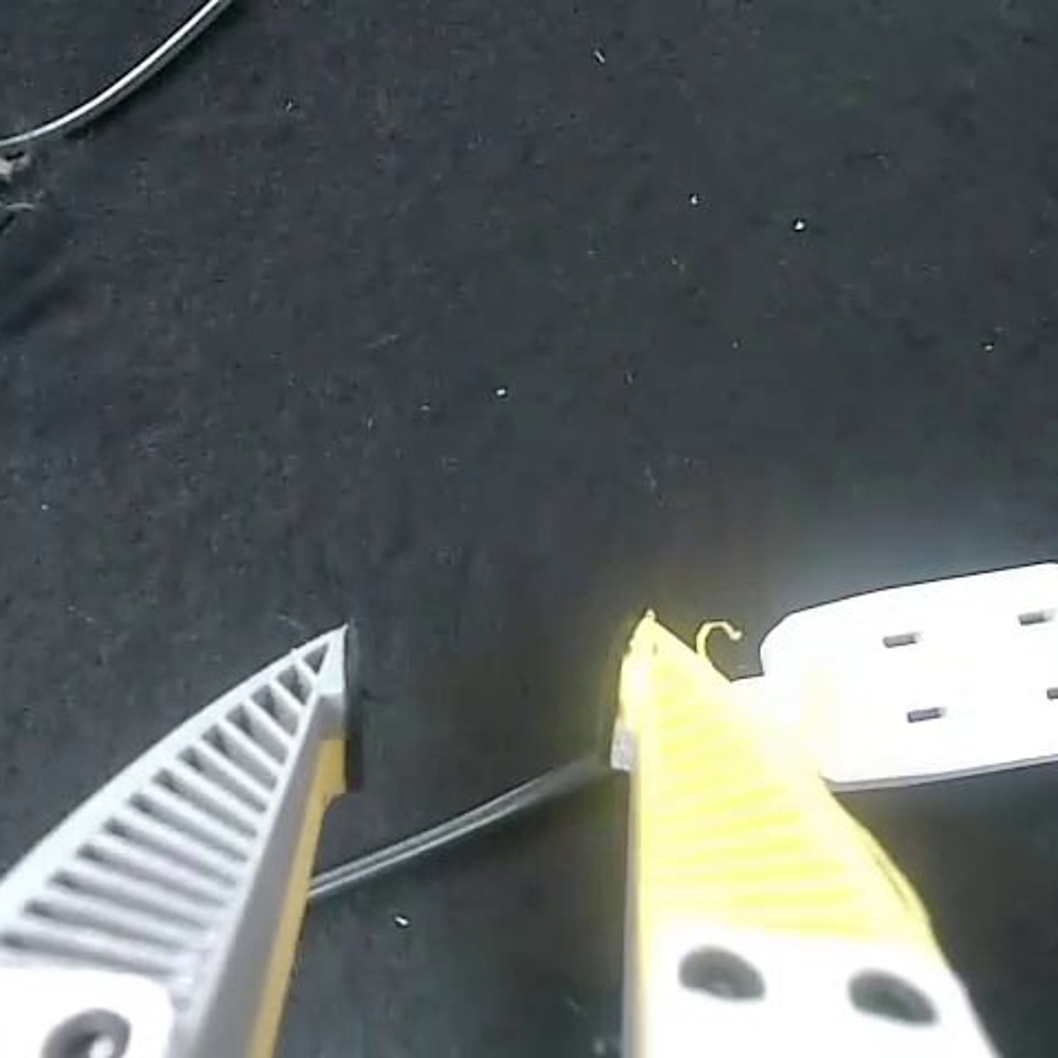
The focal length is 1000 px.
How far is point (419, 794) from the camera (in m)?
0.171
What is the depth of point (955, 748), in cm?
15.3
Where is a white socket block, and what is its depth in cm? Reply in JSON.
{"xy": [948, 673], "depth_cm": 15.8}
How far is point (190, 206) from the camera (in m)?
0.227
